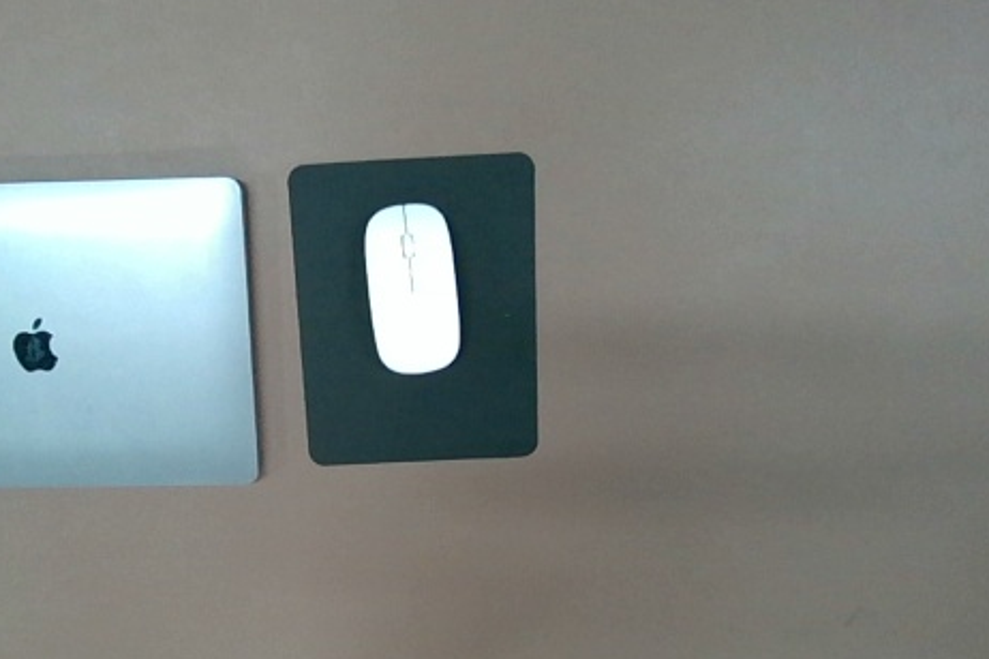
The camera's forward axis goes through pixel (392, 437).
Give the laptop's coordinates in the camera frame, in cm, with axes x right, y up, z backward.
-25.2, 7.2, -57.0
Camera-frame coordinates of the white mouse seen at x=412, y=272 (x right, y up, z backward), in cm?
1.3, 10.7, -54.0
